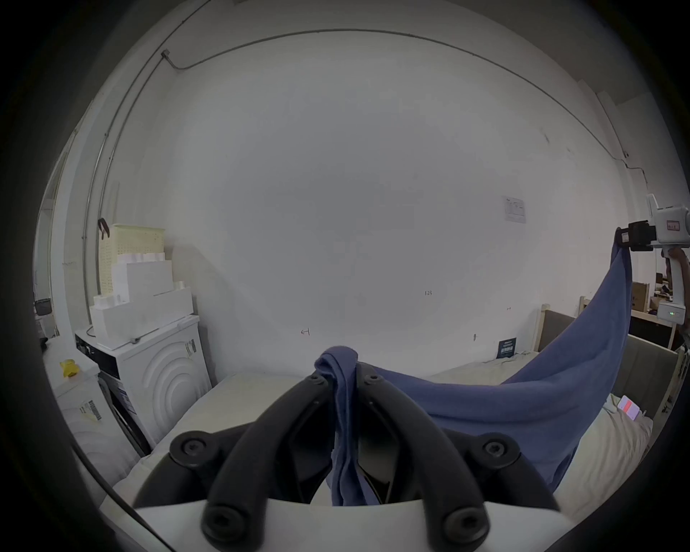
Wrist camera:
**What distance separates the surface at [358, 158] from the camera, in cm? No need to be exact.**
Its depth is about 97 cm.

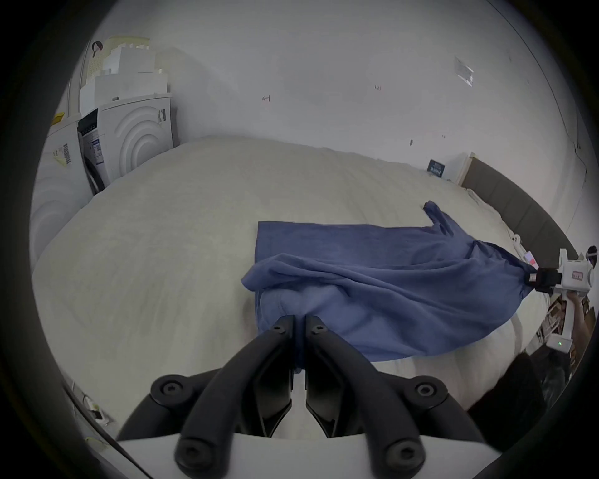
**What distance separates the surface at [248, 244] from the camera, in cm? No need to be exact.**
Its depth is about 27 cm.

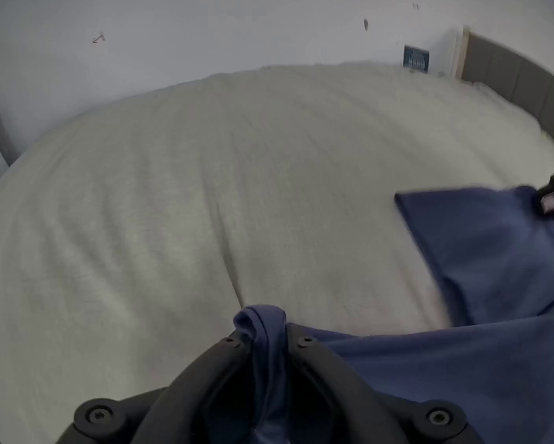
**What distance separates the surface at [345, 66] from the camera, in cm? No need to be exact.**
Its depth is about 61 cm.

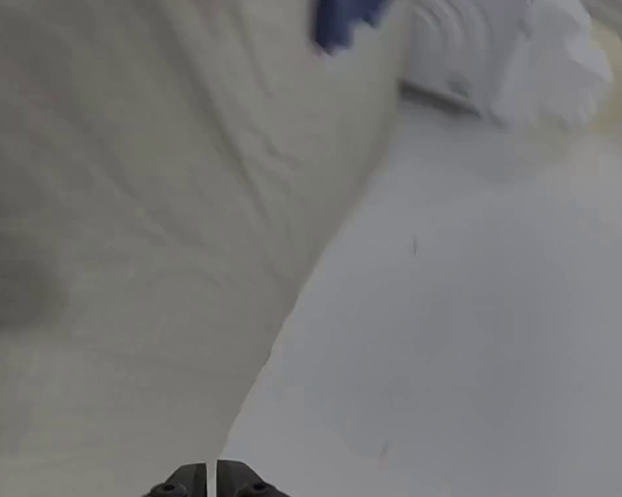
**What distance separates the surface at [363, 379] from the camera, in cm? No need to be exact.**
Its depth is about 114 cm.

